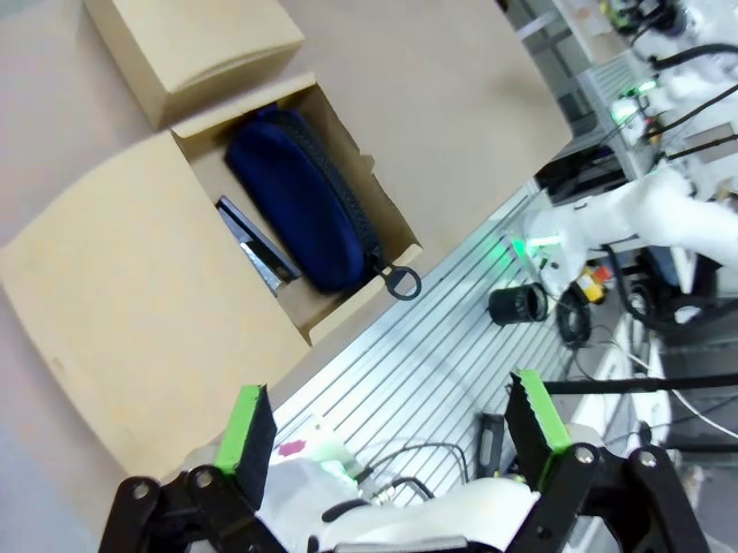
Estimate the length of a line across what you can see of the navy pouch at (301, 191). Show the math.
True size ~ 21.5 cm
Edge pixels: (249, 121), (366, 280)
Apparent size = sqrt((366 - 249)**2 + (280 - 121)**2) = 197 px
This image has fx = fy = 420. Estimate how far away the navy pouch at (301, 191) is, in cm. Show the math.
Depth = focal length * true size / apparent size = 420 * 21.5 / 197 = 45.8 cm
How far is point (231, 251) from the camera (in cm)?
35.6
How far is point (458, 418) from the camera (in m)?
0.775
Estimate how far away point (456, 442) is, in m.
0.764
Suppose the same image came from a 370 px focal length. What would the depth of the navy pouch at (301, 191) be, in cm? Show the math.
Depth = focal length * true size / apparent size = 370 * 21.5 / 197 = 40.4 cm
